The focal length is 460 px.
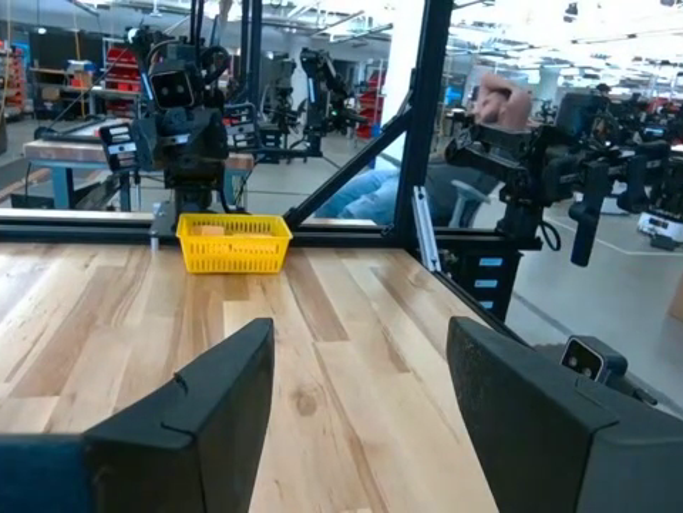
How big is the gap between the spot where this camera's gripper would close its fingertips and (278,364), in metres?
0.346

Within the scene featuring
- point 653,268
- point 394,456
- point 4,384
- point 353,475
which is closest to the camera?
point 353,475

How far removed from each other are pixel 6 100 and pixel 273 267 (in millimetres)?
4545

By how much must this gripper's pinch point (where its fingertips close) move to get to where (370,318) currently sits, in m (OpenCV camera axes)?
(0.028, 0.054, 0.442)

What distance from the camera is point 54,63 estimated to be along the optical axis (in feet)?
12.207

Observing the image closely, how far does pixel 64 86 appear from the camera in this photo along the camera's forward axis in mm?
3685

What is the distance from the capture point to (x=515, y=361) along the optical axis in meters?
0.082

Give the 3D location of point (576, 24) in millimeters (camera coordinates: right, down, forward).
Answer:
(2032, -2000, 4036)

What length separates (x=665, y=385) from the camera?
7.393ft

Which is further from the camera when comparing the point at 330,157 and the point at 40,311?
the point at 330,157

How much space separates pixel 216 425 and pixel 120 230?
0.736 meters

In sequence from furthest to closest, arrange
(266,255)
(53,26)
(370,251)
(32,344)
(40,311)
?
(53,26) → (370,251) → (266,255) → (40,311) → (32,344)

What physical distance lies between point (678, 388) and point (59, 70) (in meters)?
4.776

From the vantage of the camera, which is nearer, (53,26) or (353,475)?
(353,475)

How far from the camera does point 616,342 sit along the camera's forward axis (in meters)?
2.632

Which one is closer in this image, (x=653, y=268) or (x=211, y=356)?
(x=211, y=356)

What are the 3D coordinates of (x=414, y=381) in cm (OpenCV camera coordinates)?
(6.9, 11.8, 43.8)

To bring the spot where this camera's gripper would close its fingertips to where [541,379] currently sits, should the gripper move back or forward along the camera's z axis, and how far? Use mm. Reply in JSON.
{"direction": "back", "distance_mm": 36}

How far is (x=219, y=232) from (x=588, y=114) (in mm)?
657

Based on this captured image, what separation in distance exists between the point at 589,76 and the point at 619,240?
160.9cm

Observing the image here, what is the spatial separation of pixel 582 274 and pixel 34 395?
3.870 m

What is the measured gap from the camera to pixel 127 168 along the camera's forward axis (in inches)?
23.26

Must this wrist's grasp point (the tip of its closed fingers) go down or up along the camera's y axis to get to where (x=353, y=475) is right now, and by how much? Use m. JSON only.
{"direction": "down", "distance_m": 0.133}

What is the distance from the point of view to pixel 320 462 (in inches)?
12.89

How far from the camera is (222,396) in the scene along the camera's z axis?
6.7 centimetres

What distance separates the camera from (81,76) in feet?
11.997

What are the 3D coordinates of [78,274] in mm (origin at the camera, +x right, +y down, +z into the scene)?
(-337, 23, 576)
